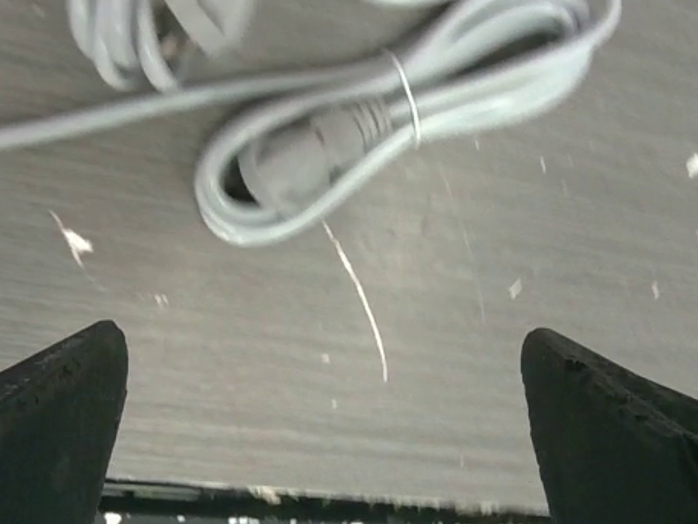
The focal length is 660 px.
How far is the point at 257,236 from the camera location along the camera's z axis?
250 millimetres

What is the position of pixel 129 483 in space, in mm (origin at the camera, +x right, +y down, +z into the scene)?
(-95, 95, 280)

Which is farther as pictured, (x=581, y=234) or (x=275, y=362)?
(x=581, y=234)

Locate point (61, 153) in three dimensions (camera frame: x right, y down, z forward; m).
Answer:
(-0.105, -0.040, 0.238)

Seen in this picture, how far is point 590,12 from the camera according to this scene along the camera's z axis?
0.895 ft

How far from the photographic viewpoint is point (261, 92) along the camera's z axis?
252 millimetres

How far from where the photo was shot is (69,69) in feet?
0.76

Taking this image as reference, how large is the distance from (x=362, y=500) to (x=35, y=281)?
17.8cm

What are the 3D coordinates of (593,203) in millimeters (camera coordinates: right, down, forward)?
(113, -27, 307)

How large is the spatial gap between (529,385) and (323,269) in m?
0.14

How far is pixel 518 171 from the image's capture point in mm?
292

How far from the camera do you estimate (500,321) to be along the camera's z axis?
0.31m

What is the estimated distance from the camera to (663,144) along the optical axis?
310 millimetres

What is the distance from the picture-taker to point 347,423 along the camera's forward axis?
0.989 ft

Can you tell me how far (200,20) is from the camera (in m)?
0.20

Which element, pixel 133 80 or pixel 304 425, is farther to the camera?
pixel 304 425

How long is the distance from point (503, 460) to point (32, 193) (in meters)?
0.25

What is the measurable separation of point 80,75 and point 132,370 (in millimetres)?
116

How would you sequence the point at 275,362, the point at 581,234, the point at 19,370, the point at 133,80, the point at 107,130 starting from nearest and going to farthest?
the point at 19,370, the point at 133,80, the point at 107,130, the point at 275,362, the point at 581,234

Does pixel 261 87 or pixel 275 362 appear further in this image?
pixel 275 362

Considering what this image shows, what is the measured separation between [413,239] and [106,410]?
0.17 meters

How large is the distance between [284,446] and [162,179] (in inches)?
5.12

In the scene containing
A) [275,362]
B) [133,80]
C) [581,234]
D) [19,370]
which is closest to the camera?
[19,370]
